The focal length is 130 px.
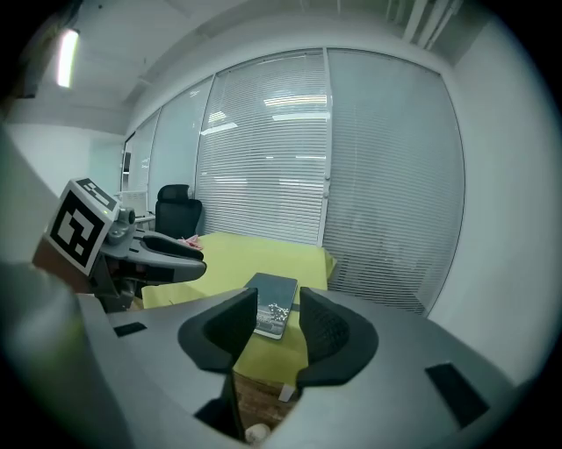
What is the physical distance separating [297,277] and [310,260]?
164 millimetres

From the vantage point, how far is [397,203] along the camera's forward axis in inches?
24.92

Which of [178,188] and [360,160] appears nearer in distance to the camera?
[360,160]

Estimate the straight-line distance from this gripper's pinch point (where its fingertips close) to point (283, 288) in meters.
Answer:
0.28

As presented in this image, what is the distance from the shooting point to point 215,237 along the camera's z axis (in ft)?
2.65

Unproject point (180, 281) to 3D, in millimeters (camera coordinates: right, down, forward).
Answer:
(-122, 73, 129)

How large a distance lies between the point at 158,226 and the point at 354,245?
1.54 meters

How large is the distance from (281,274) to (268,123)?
931 mm

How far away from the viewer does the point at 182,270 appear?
0.13m

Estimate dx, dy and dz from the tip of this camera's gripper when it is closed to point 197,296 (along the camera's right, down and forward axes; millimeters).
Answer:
(-234, 162, 206)

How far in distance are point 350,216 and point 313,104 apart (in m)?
0.76

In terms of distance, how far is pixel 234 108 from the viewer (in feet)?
2.74

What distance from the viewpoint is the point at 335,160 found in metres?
0.71

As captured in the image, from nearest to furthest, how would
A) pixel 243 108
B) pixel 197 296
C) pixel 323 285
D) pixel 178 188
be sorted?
pixel 197 296
pixel 323 285
pixel 243 108
pixel 178 188

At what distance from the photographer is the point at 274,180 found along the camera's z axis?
2.686 ft

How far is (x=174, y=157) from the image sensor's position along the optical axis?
1072 millimetres

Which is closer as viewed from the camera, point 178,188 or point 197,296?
point 197,296

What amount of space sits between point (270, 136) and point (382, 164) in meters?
0.72

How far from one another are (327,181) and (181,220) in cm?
113.7

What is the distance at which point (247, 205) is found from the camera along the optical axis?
892mm

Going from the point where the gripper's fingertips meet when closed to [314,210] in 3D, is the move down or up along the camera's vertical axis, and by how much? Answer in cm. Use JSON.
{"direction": "up", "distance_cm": 12.4}

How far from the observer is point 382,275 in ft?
2.30

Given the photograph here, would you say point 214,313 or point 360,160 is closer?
point 214,313

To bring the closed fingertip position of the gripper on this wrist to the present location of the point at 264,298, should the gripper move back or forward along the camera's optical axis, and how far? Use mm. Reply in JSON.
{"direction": "forward", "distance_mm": 195}

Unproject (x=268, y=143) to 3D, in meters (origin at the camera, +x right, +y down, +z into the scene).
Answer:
(-0.087, -0.521, 0.800)

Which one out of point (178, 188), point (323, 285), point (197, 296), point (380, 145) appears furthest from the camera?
point (178, 188)

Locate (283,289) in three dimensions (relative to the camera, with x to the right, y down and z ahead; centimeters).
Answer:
(0.5, 18.8, 34.1)
